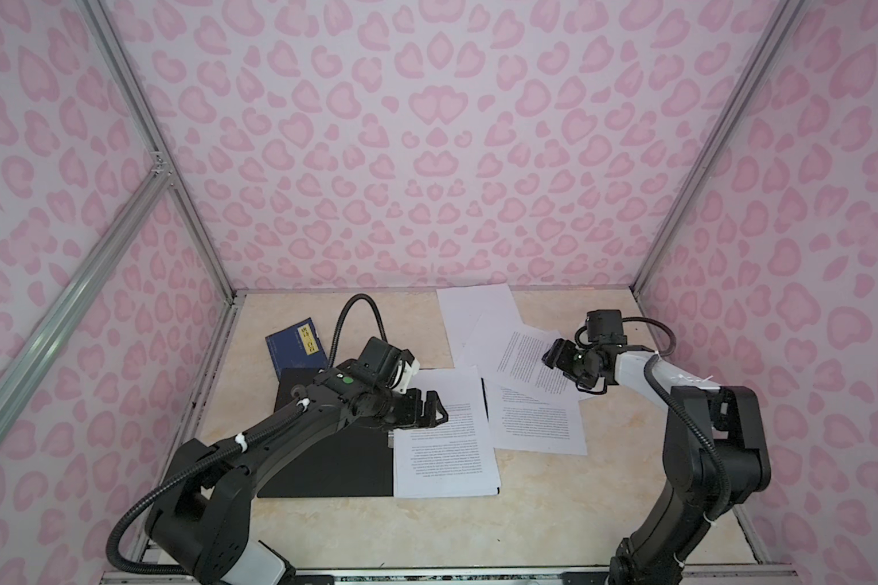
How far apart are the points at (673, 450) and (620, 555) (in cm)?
27.1
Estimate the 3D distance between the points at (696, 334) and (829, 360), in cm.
32.3
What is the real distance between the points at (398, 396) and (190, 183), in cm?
72.1
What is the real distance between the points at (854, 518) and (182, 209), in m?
1.413
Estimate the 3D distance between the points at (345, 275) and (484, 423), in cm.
57.6
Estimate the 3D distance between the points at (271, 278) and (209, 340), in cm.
24.1
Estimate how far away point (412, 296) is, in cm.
122.1
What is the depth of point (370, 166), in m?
0.987
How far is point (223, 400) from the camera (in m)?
1.026
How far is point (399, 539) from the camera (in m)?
0.817
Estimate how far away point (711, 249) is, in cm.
98.2
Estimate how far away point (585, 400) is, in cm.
99.1
